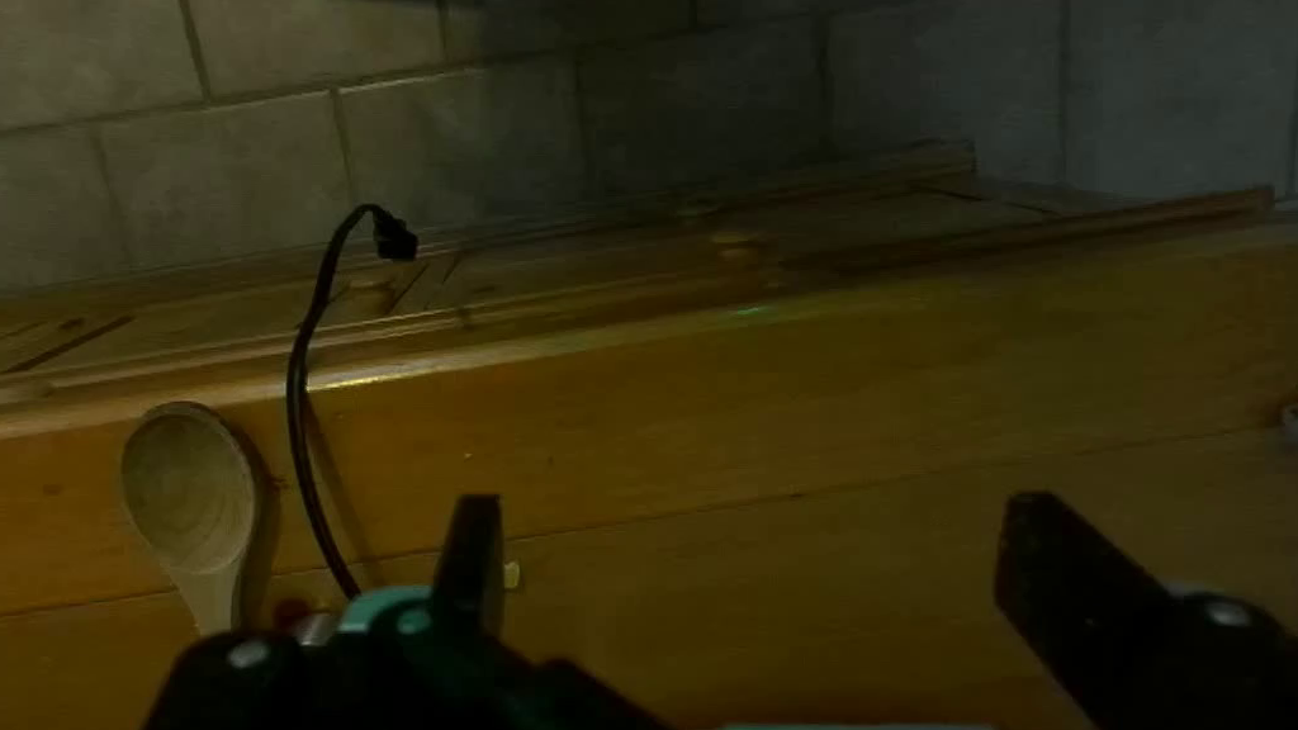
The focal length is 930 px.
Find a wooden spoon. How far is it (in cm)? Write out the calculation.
Location: (189, 474)
Edges: (145, 413), (244, 570)
Size in pixels = √((244 - 145)² + (570 - 413)²) = 186 px
Real size ≈ 7.7 cm
Depth = focal length × real size / size in pixels = 930 × 7.7 / 186 = 38.5 cm
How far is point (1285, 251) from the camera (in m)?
0.379
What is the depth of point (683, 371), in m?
0.387
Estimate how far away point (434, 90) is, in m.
0.730
